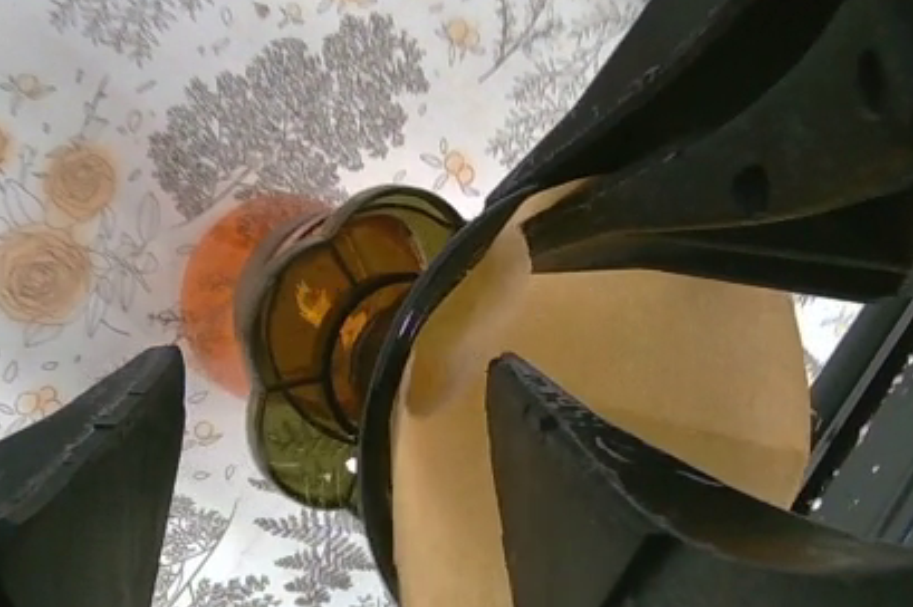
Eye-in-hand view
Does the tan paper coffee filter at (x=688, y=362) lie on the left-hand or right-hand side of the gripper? Pretty sure it's right.
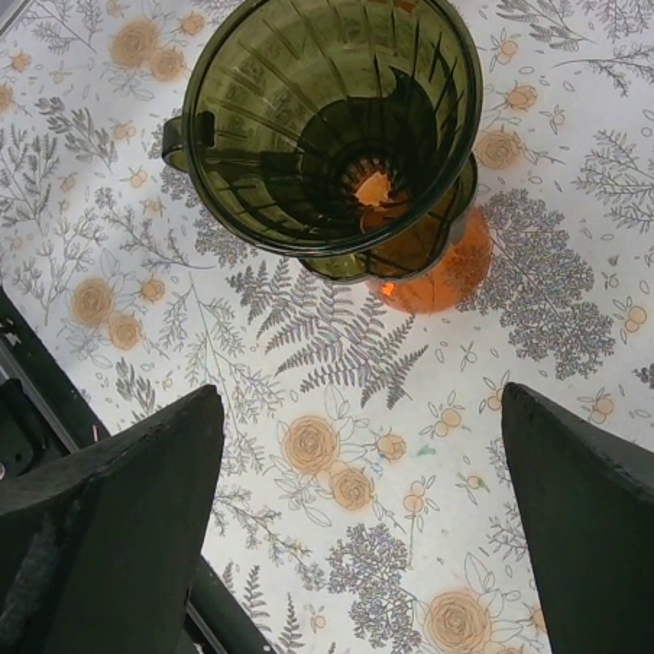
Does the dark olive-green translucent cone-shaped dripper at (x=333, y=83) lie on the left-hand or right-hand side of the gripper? Pretty sure it's left.
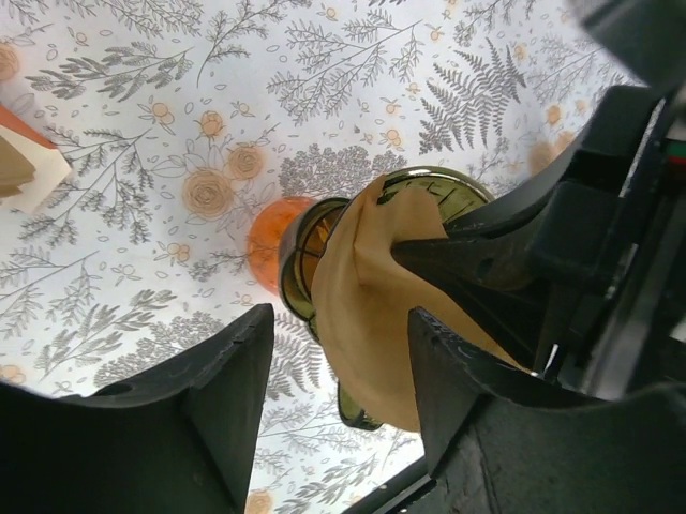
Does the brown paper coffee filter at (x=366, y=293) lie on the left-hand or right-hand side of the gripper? Pretty sure it's right.
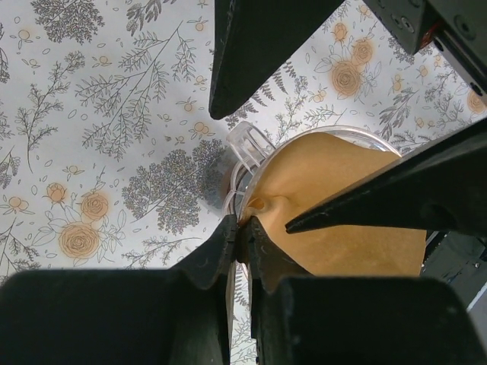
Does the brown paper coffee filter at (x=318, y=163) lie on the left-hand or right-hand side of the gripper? Pretty sure it's right.
